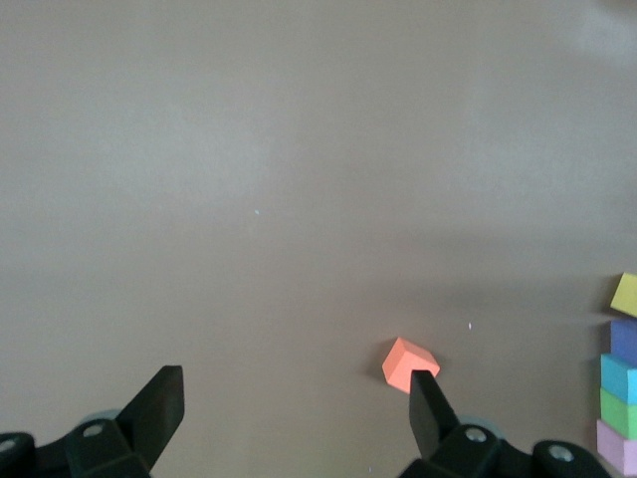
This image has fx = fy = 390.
> How far from the camera would you say the point at <47, 249> is (mm)? Just the number.
636
> How far from the camera would you say the point at <26, 193> is (mm)? Just the number.
623
> How far from the camera would you say the point at <394, 423> is (mm)? Just the number.
674
> How far from the camera would you say the point at <241, 380> is (mm)? Just the number.
666
> How far from the camera would you say the point at <278, 107> is (mm)? Just the number.
602
> How far from the camera would you say the point at <22, 339> is (mm)? Just the number.
658
